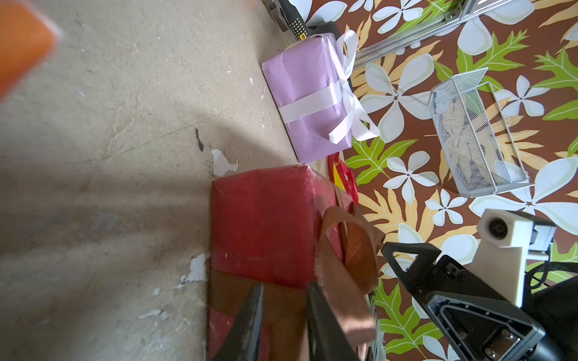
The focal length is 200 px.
What horizontal-and-vertical displacement aligns the gripper with the white bow?
[a] 6.2 centimeters to the left, 6.5 centimeters up
[b] 6.2 centimeters to the left, 6.5 centimeters down
[c] 6.2 centimeters to the right, 6.5 centimeters down
[d] 6.2 centimeters to the right, 6.5 centimeters up
=> d
In this picture, how far from the camera is the white bow?
[a] 53.8 centimeters
[b] 36.6 centimeters
[c] 79.2 centimeters
[d] 24.9 centimeters
=> d
